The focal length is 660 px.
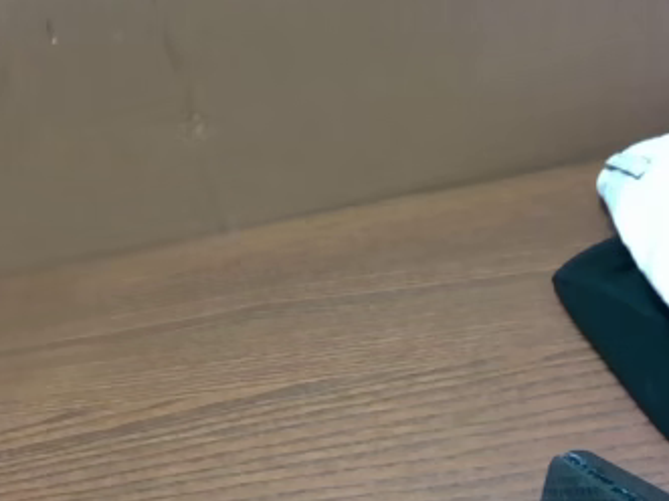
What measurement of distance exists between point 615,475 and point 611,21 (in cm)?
55.3

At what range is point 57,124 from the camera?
22.90 inches

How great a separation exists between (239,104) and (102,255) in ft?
0.71

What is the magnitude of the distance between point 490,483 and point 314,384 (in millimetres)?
124

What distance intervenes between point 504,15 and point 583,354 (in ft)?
0.97

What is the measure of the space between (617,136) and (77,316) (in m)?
0.50

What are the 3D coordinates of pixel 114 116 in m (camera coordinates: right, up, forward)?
(-0.203, 0.124, 0.581)

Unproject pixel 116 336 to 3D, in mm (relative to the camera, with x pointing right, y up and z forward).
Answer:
(-174, -69, 505)

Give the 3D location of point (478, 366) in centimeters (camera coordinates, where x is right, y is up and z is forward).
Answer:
(8.2, -6.8, 40.1)

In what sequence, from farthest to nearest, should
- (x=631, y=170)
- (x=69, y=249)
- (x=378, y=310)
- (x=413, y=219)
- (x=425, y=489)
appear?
(x=69, y=249) → (x=413, y=219) → (x=631, y=170) → (x=378, y=310) → (x=425, y=489)

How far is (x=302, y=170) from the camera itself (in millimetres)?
617

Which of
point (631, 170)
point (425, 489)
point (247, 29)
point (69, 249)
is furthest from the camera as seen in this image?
point (69, 249)

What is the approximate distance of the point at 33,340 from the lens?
0.52 m

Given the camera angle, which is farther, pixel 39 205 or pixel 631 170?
pixel 39 205

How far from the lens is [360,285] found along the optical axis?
0.51m

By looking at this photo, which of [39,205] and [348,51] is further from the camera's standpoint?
[39,205]

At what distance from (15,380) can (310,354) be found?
231 mm

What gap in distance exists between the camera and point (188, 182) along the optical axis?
620 mm

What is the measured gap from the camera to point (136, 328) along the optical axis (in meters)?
0.51

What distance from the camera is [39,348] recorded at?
0.51m

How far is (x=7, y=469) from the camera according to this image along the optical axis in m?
0.39

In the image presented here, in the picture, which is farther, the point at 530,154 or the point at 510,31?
the point at 530,154

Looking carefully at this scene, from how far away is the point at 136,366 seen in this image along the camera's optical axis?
1.514 feet
